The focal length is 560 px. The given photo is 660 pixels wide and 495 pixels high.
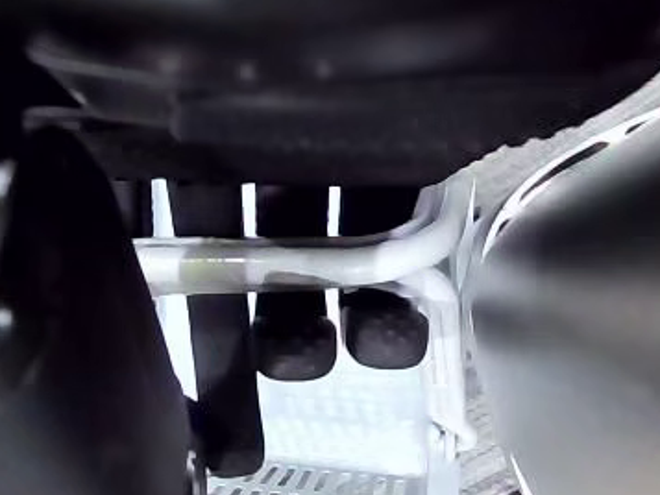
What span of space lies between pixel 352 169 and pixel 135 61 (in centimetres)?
3.1

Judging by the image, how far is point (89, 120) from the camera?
2.38 inches

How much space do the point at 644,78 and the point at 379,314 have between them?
71mm

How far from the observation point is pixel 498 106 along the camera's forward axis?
62 mm

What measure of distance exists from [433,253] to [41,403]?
0.067m

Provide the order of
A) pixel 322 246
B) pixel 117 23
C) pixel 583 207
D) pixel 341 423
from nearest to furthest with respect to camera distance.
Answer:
pixel 117 23 < pixel 583 207 < pixel 322 246 < pixel 341 423

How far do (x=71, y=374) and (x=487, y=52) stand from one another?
0.058m

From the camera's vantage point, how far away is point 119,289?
0.071 meters

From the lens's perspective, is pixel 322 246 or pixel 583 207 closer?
pixel 583 207

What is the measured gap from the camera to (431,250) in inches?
3.94

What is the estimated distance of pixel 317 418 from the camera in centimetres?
39.8

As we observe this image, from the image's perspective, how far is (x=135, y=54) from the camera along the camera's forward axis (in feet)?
0.170

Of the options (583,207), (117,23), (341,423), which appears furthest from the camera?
(341,423)

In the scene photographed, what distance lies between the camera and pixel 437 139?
0.066 metres

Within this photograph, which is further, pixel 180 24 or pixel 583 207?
pixel 583 207

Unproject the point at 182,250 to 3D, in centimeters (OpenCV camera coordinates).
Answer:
(-2.7, 0.1, 10.1)

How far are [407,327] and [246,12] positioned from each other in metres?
0.084

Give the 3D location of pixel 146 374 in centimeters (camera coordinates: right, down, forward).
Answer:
(-2.6, 1.8, 7.8)

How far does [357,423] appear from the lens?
0.397 m

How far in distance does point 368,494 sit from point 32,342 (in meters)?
0.343

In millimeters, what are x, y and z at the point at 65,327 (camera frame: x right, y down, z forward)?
(-30, 9, 62)

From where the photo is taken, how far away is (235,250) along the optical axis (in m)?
0.103

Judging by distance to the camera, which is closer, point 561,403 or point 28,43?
point 28,43
